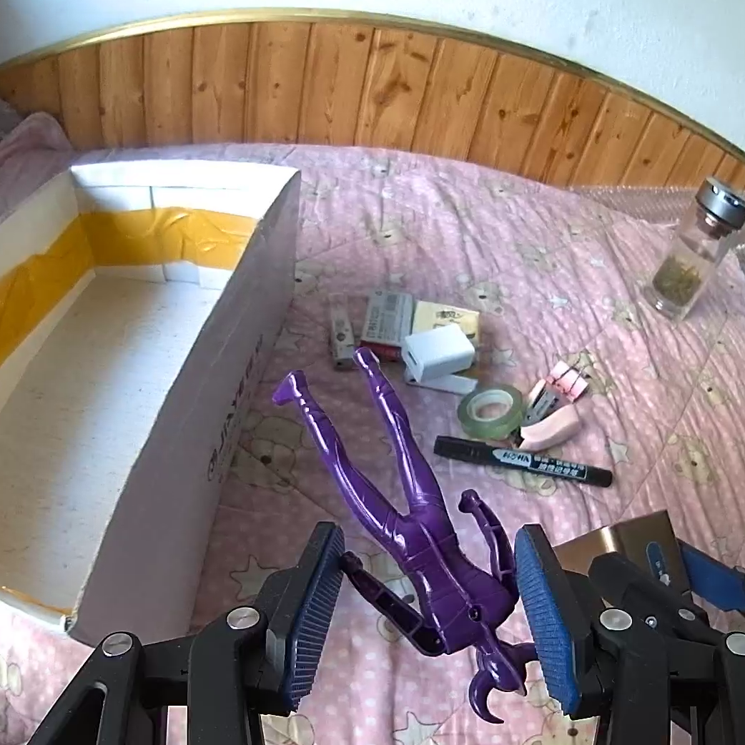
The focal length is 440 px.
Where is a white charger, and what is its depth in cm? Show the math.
Pixel: (433, 354)
Edge pixels: (431, 329), (444, 376)
Apparent span = √((444 − 431)² + (376 − 329)²) = 49 px
Actual span ≈ 3.4 cm
Depth = focal length × actual span / apparent span = 440 × 3.4 / 49 = 30.5 cm
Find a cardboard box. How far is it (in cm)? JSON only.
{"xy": [48, 425], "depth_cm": 23.6}
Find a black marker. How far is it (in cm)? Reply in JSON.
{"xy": [450, 447], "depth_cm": 29.4}
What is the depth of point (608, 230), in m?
0.609
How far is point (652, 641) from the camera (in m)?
0.066
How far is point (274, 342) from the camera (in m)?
0.323
